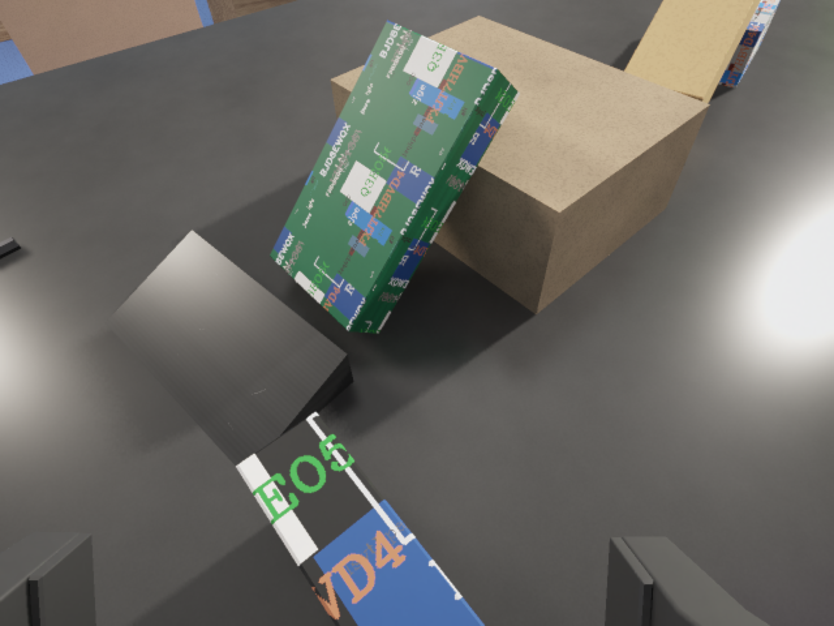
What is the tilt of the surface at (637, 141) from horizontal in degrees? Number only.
0
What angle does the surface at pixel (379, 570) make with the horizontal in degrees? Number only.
0
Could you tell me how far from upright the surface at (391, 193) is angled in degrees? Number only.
45
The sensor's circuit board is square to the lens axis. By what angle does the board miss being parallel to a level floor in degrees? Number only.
40
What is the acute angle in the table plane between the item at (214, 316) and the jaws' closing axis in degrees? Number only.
42
